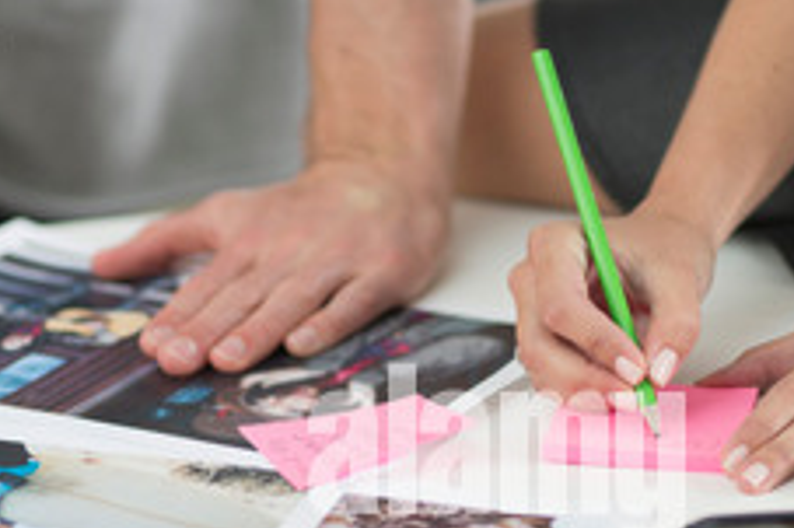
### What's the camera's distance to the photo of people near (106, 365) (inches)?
It's 42.7 inches away.

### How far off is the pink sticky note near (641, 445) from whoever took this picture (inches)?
Its depth is about 39.0 inches.

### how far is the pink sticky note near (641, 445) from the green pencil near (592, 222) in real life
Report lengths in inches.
It comes to 3.5 inches.

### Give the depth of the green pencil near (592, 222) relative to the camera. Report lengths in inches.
Close to 40.1 inches.

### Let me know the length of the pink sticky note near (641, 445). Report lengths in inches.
My estimate is 3.0 inches.

